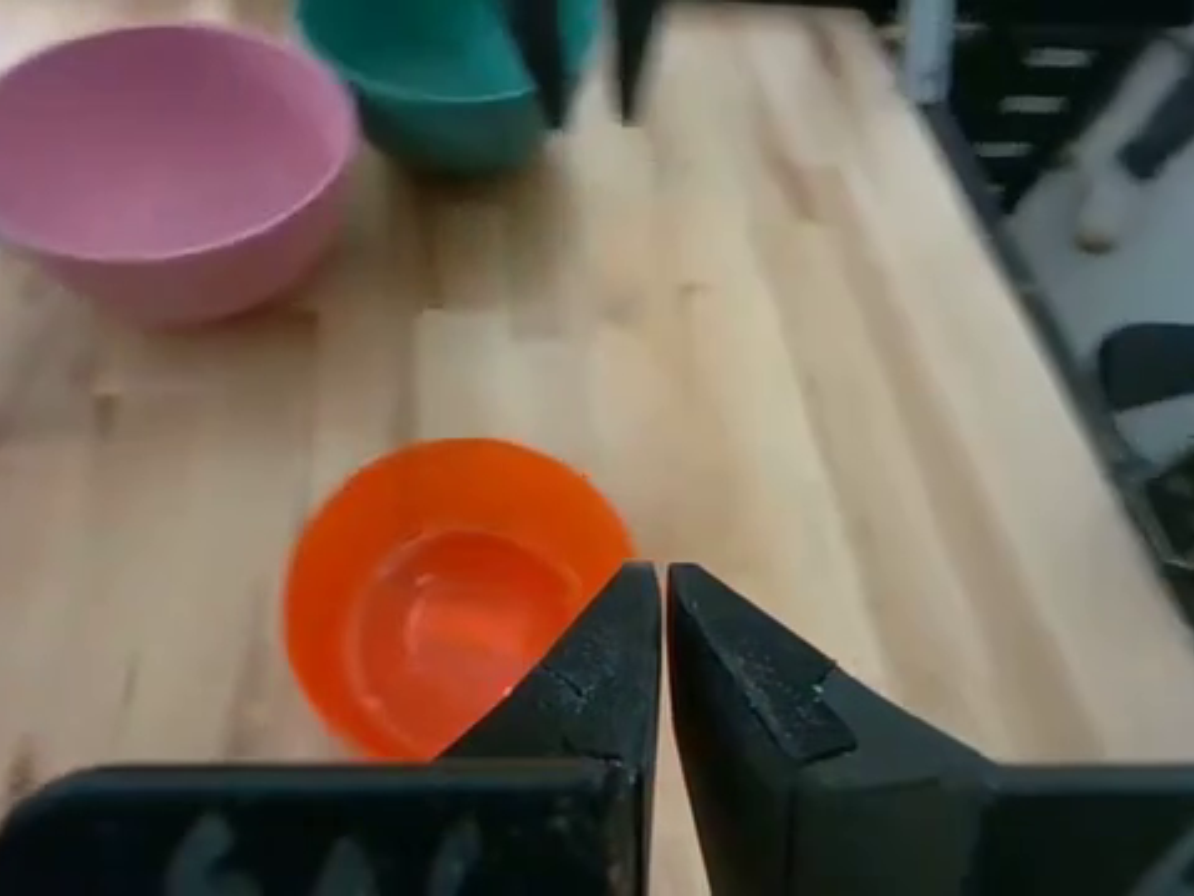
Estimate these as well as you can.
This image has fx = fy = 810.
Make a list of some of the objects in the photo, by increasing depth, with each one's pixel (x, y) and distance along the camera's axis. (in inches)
1. orange bowl: [439, 576], 12.2 in
2. teal bowl: [439, 85], 17.9 in

